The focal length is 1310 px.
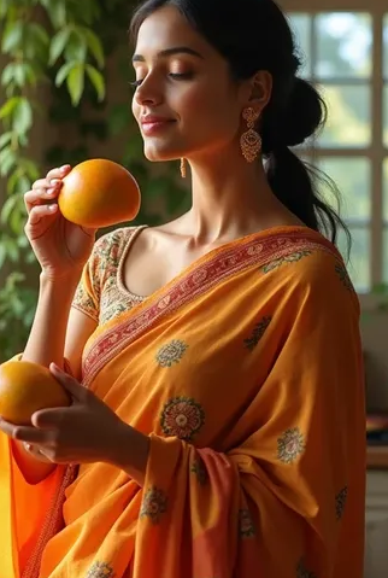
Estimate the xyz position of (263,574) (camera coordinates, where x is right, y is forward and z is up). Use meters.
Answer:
(0.09, 1.67, -0.36)

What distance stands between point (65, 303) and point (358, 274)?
244 cm

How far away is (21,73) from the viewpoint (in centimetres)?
333

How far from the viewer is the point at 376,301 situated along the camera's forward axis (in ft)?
13.6

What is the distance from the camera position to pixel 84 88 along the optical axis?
390cm

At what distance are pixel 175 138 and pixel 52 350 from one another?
0.34m

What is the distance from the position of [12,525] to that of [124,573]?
0.20 m

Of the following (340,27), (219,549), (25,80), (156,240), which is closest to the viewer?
(219,549)

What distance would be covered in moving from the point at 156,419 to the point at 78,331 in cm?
25

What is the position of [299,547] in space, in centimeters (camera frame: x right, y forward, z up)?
(14, 171, -33)

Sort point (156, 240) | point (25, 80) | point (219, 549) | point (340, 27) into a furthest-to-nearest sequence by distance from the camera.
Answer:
1. point (340, 27)
2. point (25, 80)
3. point (156, 240)
4. point (219, 549)

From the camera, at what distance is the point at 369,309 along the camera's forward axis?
4.13 m

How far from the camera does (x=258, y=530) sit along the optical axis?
1685 millimetres

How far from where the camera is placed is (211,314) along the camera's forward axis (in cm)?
180

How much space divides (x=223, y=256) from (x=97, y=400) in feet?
1.04

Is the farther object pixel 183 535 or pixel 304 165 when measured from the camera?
pixel 304 165

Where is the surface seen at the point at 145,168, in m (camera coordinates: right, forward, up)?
(-0.14, 3.78, 0.35)

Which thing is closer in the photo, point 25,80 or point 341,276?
point 341,276

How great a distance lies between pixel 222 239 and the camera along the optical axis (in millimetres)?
1877

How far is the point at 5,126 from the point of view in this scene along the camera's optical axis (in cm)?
346

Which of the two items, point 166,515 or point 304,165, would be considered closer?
point 166,515

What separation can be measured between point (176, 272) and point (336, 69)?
2.41 metres

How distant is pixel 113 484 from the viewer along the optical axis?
1.76 meters
